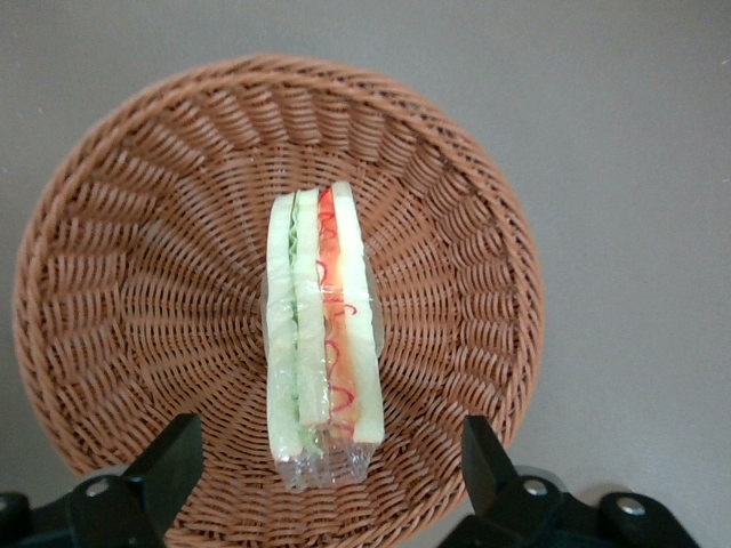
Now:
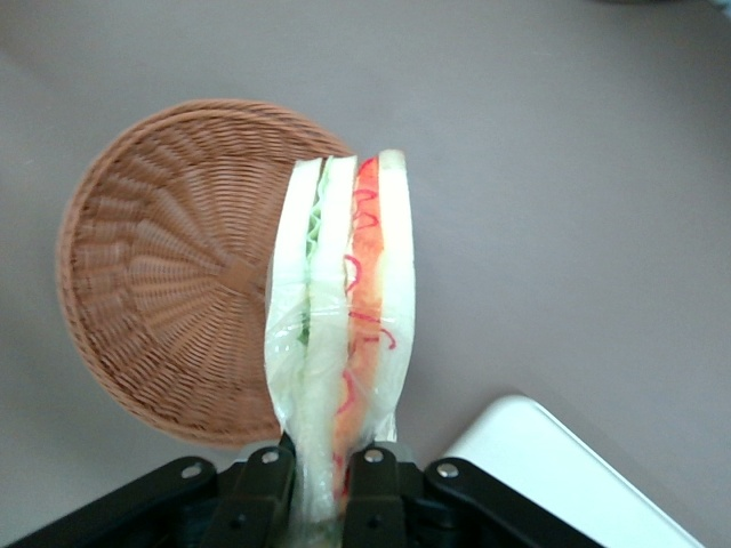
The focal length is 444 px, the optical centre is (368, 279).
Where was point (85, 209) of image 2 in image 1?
[67, 201]
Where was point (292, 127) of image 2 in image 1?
[411, 114]
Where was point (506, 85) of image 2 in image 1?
[672, 92]
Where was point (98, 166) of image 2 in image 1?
[97, 136]
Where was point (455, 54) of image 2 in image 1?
[613, 41]
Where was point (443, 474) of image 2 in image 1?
on the gripper
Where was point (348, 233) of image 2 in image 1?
moved
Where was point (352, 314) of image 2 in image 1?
moved
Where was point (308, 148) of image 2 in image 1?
[425, 149]
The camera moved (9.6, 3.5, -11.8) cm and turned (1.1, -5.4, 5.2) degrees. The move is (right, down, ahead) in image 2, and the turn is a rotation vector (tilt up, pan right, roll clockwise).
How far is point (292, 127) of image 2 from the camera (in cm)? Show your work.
Match in image 1: (411, 114)
Lens distortion: small
Corrected for the turn = (411, 114) rotated by (-1.1, 5.4, -5.2) degrees = (438, 117)
Disparity in x = 438 - 292 = 146 px
Pixels from centre = 438 - 368 = 70 px
Depth = (focal length × move right - pixels from centre × move ahead) / disparity = (444 × 9.6 - 70 × (-11.8)) / 146 = (4262.4 - (-826)) / 146 = 5088.4 / 146 = 34.9 cm
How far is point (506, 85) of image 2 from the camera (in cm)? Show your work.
Match in image 1: (672, 92)
Lens distortion: small
Corrected for the turn = (672, 92) rotated by (-1.1, 5.4, -5.2) degrees = (715, 59)
Disparity in x = 715 - 506 = 209 px
Pixels from centre = 715 - 368 = 347 px
Depth = (focal length × move right - pixels from centre × move ahead) / disparity = (444 × 9.6 - 347 × (-11.8)) / 209 = (4262.4 - (-4094.6)) / 209 = 8357 / 209 = 40.0 cm
